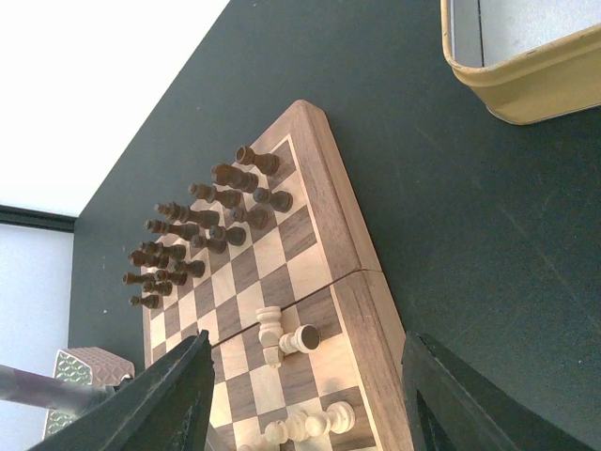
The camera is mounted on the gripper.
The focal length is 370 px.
Comparing the spot at pixel (516, 383) with the spot at pixel (190, 212), the object at greater depth is the spot at pixel (190, 212).
A straight line from the spot at pixel (390, 62) to the spot at pixel (535, 210) would be 140 millimeters long.
The spot at pixel (535, 210) sits 174 millimeters from the camera.
The nearer to the camera, of the spot at pixel (57, 132) and the spot at pixel (454, 25), is the spot at pixel (454, 25).
The distance from the camera to the spot at pixel (580, 436) is 149 millimeters.
From the viewpoint of this photo, the spot at pixel (390, 62) is 252 millimeters away.
Measured in 3D, the distance from the spot at pixel (516, 383) to the spot at pixel (57, 132) is 722 millimeters.
The 3D distance between the spot at pixel (190, 212) and the spot at pixel (454, 25) comes to 232 millimeters.
